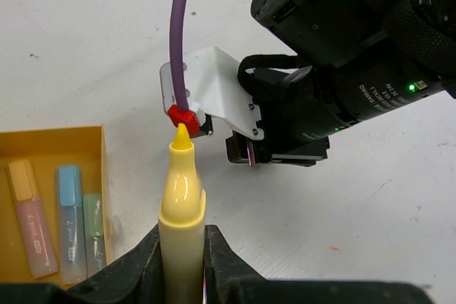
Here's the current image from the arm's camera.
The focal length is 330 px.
Q1. Let me know whether the yellow cap at (21, 170) exceeds 4.5 centimetres in width.
A1. No.

Q2. Measure longest side of the pink-orange marker at (39, 251). [cm] Number only.
A2. 11.4

Q3. Which is closer to where the photo was taken from, the yellow marker at (182, 207) or the pink-orange marker at (39, 251)?
A3. yellow marker

Q4. What is the depth value of the yellow cap at (21, 170), in cm? Number only.
A4. 31.0

